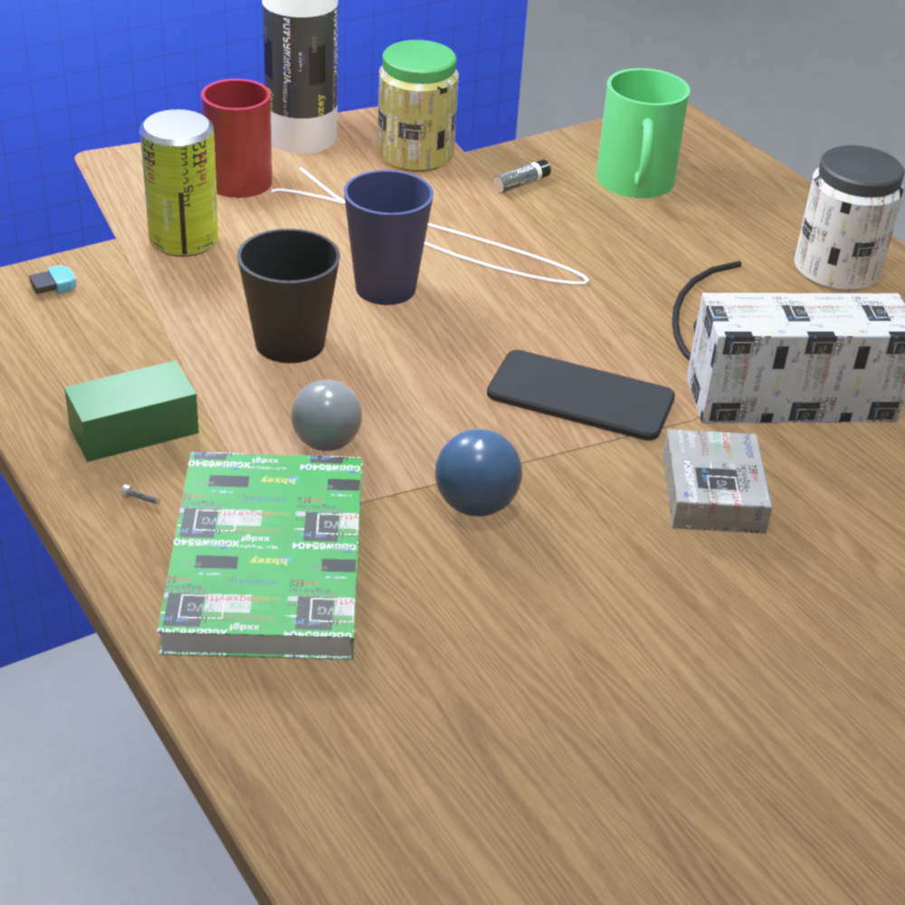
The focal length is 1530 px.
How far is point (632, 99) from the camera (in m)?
1.590
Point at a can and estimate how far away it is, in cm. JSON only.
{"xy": [180, 182], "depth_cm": 138.5}
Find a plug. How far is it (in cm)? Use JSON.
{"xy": [53, 281], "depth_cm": 137.7}
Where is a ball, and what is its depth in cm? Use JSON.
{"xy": [478, 472], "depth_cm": 113.0}
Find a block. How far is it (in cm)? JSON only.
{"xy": [131, 410], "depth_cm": 119.0}
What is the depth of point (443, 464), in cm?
114.4
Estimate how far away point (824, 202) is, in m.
1.410
